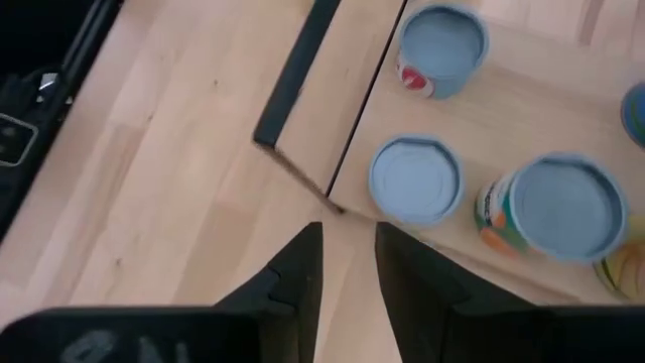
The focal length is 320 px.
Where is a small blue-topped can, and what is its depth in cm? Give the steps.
Position in the image: (632, 111)
Edge pixels: (633, 88), (633, 139)
Apparent size = 139 - 88 = 51 px
Actual size: about 3.9 cm
Distance = focal length * actual size / apparent size = 320 * 3.9 / 51 = 24.5 cm
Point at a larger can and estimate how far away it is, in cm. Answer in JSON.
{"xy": [551, 210], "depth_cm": 18.5}
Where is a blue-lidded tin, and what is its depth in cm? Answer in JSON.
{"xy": [444, 34], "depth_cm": 24.6}
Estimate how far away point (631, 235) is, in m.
0.21
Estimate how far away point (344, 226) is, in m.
0.29
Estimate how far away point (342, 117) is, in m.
0.31
